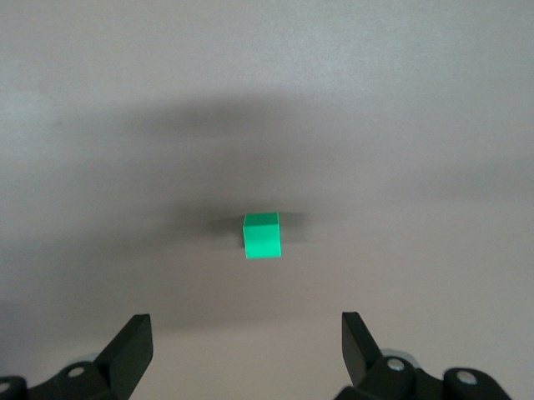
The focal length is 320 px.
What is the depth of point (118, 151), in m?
0.327
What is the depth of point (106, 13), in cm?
28.6
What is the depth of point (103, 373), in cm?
10.9
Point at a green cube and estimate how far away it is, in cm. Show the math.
Pixel: (260, 227)
Endpoints: (260, 213), (263, 257)
Size in pixels = sqrt((263 - 260)^2 + (257 - 213)^2) = 44 px
Actual size: about 4.7 cm
Depth = focal length * actual size / size in pixels = 320 * 4.7 / 44 = 34.2 cm
